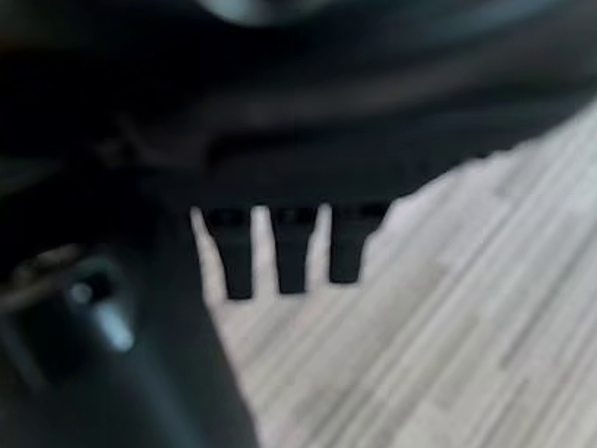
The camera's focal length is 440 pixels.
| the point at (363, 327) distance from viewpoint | 72 cm |
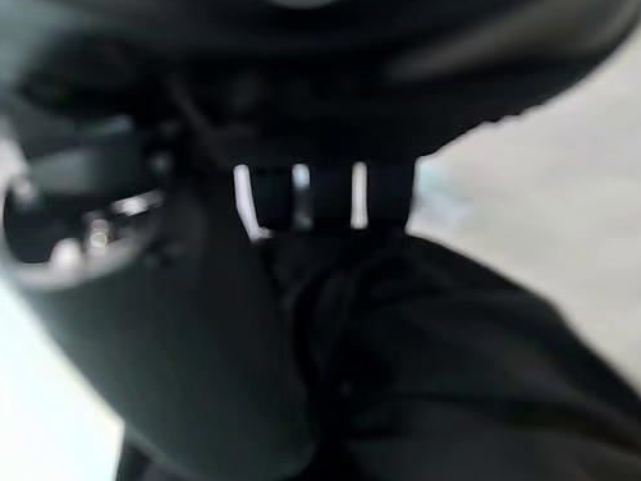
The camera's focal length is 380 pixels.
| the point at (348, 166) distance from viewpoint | 11 cm |
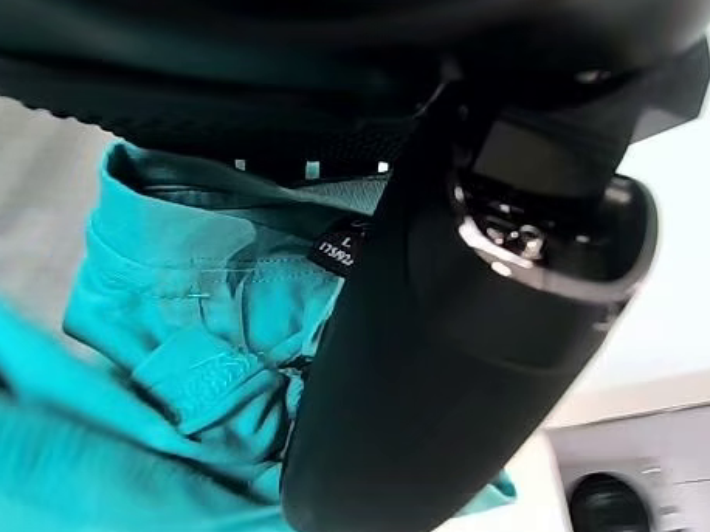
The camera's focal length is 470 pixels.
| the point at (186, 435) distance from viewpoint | 10 cm |
